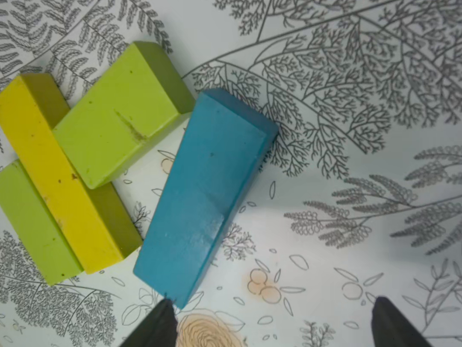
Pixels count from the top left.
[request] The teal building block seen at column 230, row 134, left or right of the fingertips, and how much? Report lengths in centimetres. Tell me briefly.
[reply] Looks like 1.5 cm to the left.
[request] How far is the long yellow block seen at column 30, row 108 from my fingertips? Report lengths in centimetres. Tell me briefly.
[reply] About 13.1 cm straight-line.
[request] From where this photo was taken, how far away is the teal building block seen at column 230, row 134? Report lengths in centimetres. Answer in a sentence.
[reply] I'd estimate 10.3 cm.
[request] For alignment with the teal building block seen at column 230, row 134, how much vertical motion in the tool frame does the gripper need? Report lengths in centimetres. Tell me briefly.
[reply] A correction of 4.6 cm up.
